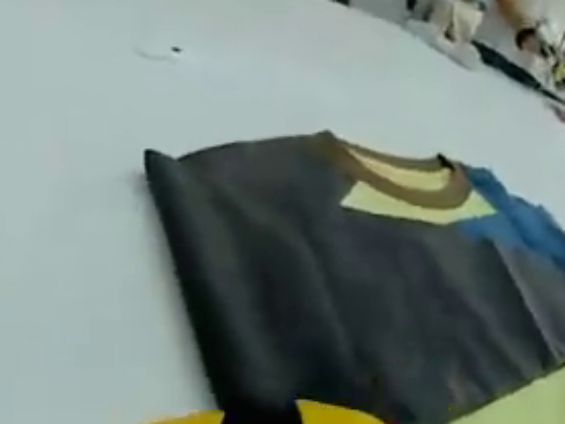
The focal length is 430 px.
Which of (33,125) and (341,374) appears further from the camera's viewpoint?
(33,125)

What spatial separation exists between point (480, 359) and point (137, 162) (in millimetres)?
190

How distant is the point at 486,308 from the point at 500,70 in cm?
139.4

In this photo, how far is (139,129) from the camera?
0.758ft

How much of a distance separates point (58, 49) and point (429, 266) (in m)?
0.293

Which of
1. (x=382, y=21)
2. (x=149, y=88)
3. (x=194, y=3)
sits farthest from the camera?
(x=382, y=21)

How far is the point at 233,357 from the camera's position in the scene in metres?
0.134

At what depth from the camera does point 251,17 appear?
20.92 inches

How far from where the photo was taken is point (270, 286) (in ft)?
0.543

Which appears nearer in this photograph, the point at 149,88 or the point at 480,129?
the point at 149,88

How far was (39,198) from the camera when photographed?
16.3cm

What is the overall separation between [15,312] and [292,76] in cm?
32.6

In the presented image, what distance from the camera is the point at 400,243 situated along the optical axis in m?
0.222

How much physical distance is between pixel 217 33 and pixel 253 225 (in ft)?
0.988

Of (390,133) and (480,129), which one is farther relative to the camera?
(480,129)

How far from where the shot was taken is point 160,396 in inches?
4.74

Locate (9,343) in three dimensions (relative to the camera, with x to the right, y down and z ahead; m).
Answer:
(-0.086, 0.042, 0.112)

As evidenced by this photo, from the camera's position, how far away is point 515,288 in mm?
230

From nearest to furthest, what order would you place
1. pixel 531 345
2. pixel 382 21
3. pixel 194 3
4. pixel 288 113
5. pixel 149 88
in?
pixel 531 345 < pixel 149 88 < pixel 288 113 < pixel 194 3 < pixel 382 21

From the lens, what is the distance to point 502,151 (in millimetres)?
472

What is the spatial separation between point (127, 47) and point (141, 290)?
0.244m

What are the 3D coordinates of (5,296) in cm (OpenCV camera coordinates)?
(-9.4, 2.9, 12.4)

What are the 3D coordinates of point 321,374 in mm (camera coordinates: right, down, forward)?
(14, 55, 140)
